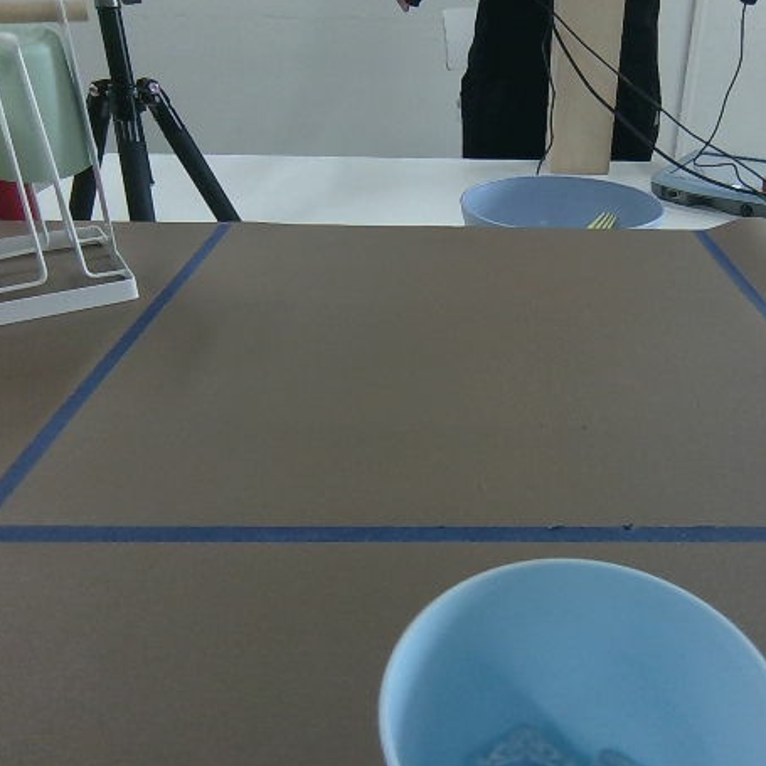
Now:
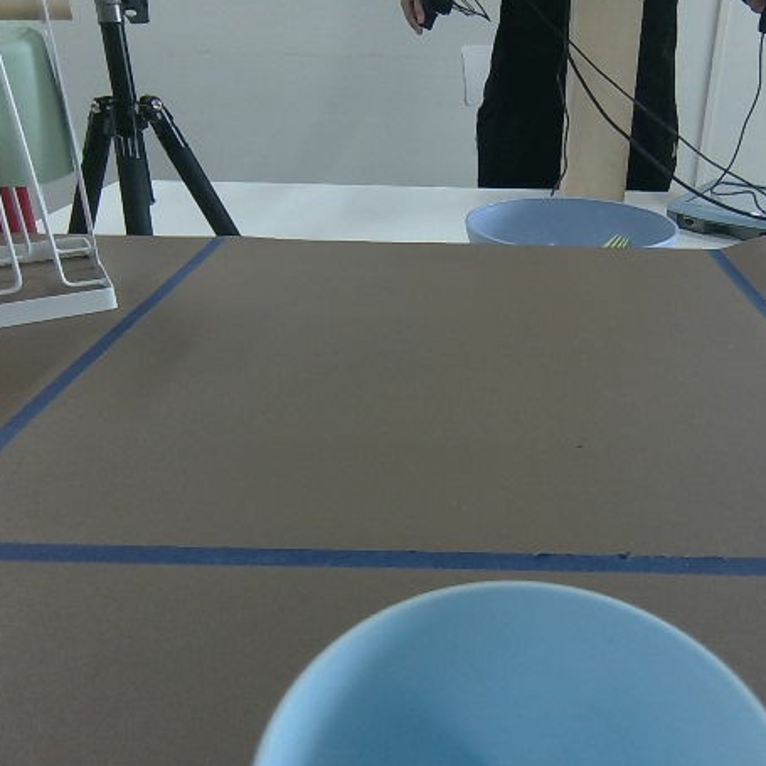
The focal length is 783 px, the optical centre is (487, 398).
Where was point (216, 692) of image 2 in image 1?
[285, 652]
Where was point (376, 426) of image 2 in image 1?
[397, 411]
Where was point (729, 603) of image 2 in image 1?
[721, 567]
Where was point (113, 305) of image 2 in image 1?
[135, 295]
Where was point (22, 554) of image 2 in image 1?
[94, 536]
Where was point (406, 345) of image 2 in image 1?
[417, 332]
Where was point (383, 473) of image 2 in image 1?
[408, 456]
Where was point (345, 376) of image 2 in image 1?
[364, 363]
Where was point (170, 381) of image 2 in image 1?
[201, 370]
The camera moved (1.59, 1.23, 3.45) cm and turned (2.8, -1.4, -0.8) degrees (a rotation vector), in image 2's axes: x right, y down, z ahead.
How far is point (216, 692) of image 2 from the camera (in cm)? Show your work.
Same point in image 1: (285, 652)
Lens distortion: small
Without the rotation = (285, 652) rotated by (-2.8, 1.4, 0.8) degrees = (298, 691)
Parallax in x = 298 − 216 = 82 px
Pixels from centre = 298 − 487 = -189 px
Depth = (focal length × move right − pixels from centre × move ahead) ÷ parallax = (783 × 1.59 − (-189) × 3.45) ÷ 82 = (1244.97 − (-652.05)) ÷ 82 = 1897.02 ÷ 82 = 23.1 cm
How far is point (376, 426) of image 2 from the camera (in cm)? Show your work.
Same point in image 1: (397, 411)
Lens distortion: small
Without the rotation = (397, 411) rotated by (-2.8, 1.4, 0.8) degrees = (416, 448)
Parallax in x = 416 − 376 = 40 px
Pixels from centre = 416 − 487 = -71 px
Depth = (focal length × move right − pixels from centre × move ahead) ÷ parallax = (783 × 1.59 − (-71) × 3.45) ÷ 40 = (1244.97 − (-244.95)) ÷ 40 = 1489.92 ÷ 40 = 37.2 cm
